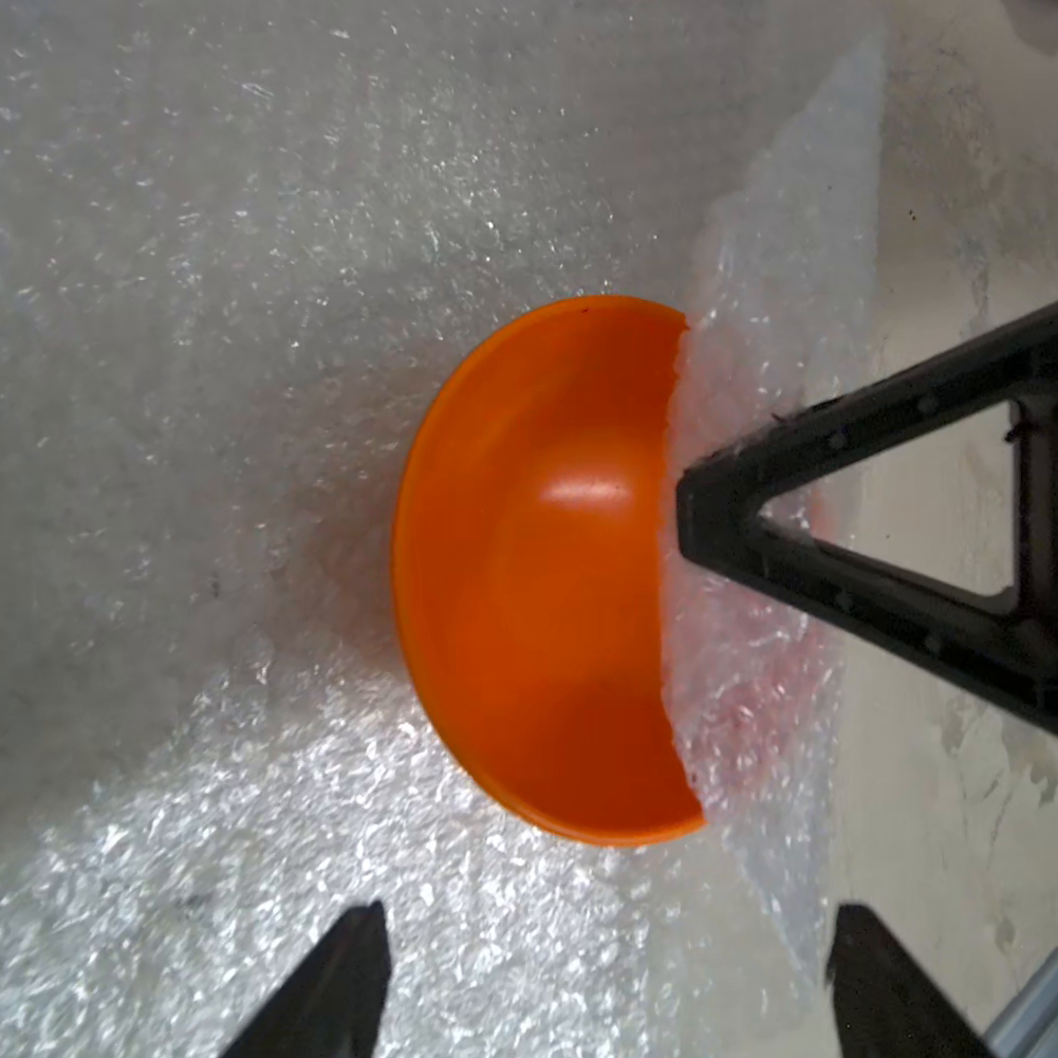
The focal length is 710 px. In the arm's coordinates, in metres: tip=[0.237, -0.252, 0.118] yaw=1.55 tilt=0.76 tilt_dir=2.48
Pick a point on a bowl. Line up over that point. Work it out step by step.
Bowl: at (537, 579)
Going straight down, the gripper lands at: (498, 788)
Offset right in the picture ≈ 0.021 m
Offset up in the picture ≈ 0.036 m
Picture right, in the arm's axes = (cos(yaw), sin(yaw)) = (cos(1.55), sin(1.55)) = (0.021, 1.000)
Picture up, in the arm's axes = (-sin(yaw), cos(yaw)) = (-1.000, 0.021)
Move = offset right × picture right + offset up × picture up = 0.021 × (0.021, 1.000) + 0.036 × (-1.000, 0.021) = (-0.036, 0.022) m
New position = tip + move = (0.237, -0.252) + (-0.036, 0.022) = (0.201, -0.230) m
Distance to move = √((-0.036)² + 0.022²) = 0.042 m
Already lined up (within 0.02 m)? 0.042 ≥ 0.02, so no
